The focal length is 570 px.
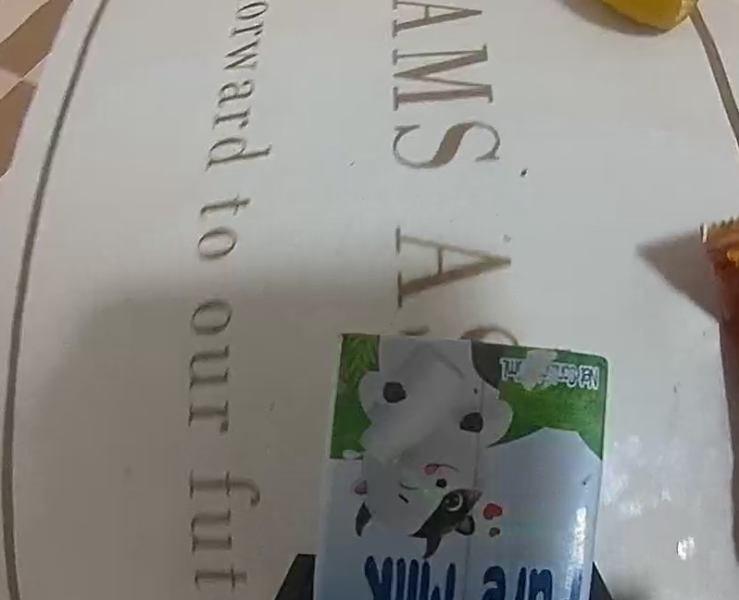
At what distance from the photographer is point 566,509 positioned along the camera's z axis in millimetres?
82

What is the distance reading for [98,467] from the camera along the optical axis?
0.437 ft

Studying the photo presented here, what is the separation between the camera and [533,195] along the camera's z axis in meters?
0.14

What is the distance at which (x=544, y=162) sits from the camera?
138 mm

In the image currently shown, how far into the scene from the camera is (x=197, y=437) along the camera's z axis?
13.1cm

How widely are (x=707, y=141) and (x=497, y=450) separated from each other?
0.11 meters

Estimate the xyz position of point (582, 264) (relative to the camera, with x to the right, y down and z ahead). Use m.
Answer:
(0.050, -0.010, 0.128)

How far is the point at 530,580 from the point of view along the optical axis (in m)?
0.08

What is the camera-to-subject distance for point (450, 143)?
0.14 meters

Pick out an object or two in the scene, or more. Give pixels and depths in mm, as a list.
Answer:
- milk carton (459, 559): 81 mm

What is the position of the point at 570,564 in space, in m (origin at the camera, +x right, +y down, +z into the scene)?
(0.032, 0.042, 0.080)

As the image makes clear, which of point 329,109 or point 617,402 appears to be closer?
point 617,402

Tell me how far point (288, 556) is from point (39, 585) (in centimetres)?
8.0

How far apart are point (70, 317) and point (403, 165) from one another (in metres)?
0.10

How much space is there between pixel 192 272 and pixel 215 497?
5.8cm

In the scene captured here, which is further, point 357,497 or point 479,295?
point 479,295

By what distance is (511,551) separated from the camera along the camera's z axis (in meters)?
0.08
